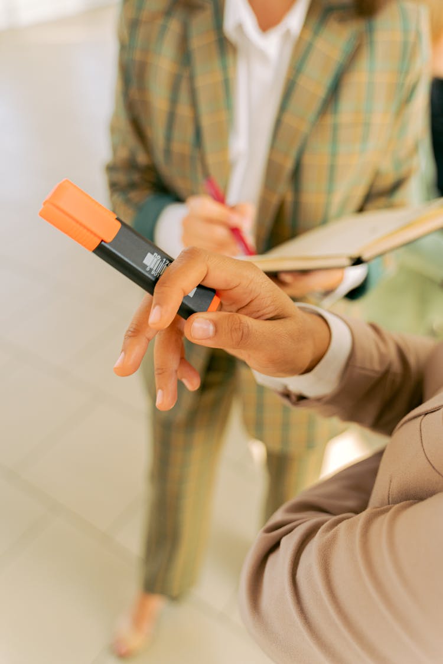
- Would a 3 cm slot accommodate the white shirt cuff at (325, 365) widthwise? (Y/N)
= N
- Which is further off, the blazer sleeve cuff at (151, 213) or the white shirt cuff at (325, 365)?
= blazer sleeve cuff
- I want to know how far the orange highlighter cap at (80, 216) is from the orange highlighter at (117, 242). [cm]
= 2.9
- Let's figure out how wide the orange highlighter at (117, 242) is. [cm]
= 2.6
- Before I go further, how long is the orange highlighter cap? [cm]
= 4.8
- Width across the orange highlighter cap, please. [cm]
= 2.8
